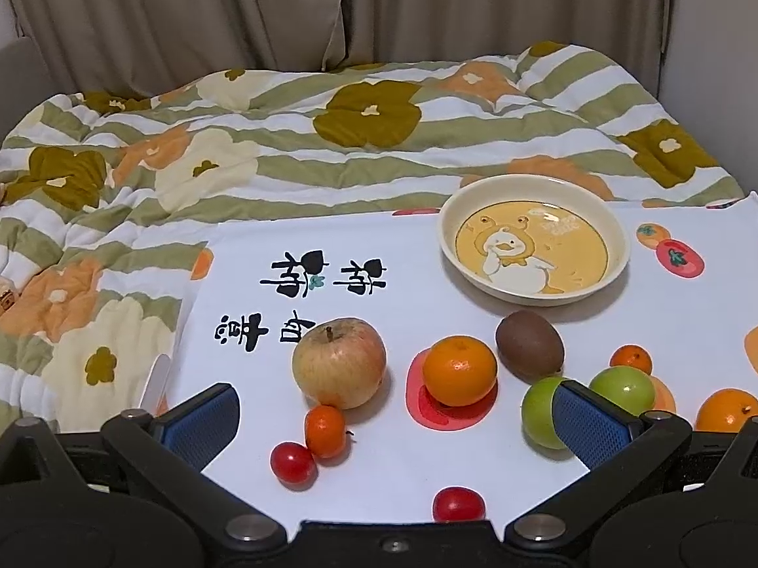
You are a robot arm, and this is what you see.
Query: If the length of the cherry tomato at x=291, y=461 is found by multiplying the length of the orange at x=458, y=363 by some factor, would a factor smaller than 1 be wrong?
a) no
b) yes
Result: a
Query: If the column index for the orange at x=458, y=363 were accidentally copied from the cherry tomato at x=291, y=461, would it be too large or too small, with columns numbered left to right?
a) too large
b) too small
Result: b
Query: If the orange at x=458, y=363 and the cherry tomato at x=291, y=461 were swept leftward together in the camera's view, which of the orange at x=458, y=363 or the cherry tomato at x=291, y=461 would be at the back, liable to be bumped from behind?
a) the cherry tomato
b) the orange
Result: b
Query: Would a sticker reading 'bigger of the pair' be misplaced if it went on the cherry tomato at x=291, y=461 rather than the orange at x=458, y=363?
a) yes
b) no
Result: a
